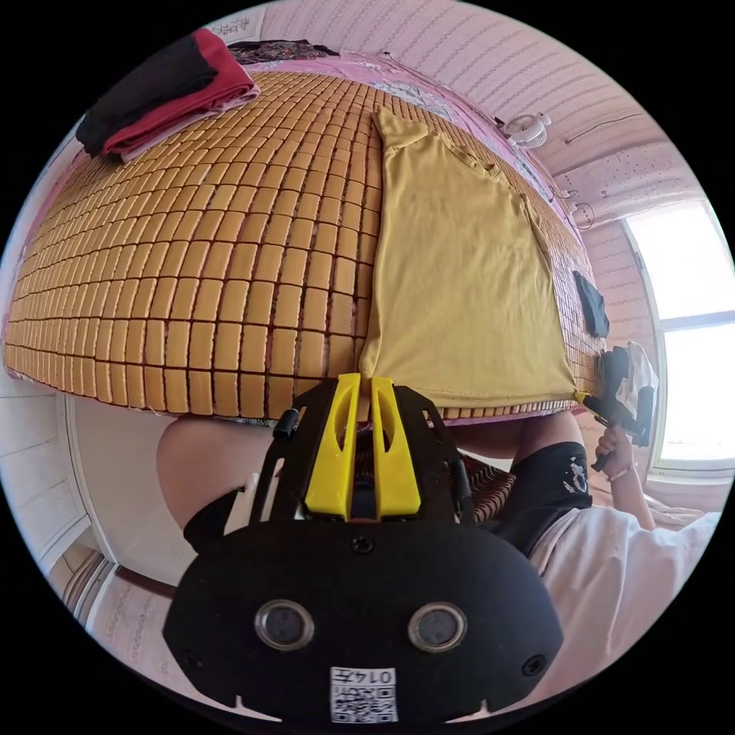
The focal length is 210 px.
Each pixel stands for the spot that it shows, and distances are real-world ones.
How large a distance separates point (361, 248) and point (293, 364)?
132mm

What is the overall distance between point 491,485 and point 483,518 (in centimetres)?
7.2

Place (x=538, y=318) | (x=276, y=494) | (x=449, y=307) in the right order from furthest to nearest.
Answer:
(x=538, y=318) > (x=449, y=307) > (x=276, y=494)

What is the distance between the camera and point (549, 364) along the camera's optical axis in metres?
0.34

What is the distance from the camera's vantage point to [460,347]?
23.7 centimetres

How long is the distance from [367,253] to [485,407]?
0.759 ft

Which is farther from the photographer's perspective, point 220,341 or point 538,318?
point 538,318

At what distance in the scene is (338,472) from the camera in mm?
69

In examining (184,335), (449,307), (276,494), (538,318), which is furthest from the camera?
(538,318)

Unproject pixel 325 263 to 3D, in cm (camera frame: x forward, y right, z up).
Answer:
(17.8, -4.1, 10.0)

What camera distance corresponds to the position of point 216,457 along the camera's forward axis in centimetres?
14.4

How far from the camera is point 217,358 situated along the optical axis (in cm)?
14.6

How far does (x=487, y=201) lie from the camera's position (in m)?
0.31

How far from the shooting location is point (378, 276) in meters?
0.20

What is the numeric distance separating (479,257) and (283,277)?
0.886 ft

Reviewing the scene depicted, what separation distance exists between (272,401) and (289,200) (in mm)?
197

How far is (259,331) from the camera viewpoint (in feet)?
0.52

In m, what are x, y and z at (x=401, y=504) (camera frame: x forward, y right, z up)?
(0.060, 0.010, -0.040)

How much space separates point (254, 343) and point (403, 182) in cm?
28.3

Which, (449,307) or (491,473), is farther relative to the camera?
(491,473)

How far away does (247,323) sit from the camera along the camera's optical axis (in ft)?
0.51

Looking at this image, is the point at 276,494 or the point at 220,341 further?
the point at 220,341

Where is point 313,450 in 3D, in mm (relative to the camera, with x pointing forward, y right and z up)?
(75, -21, -28)
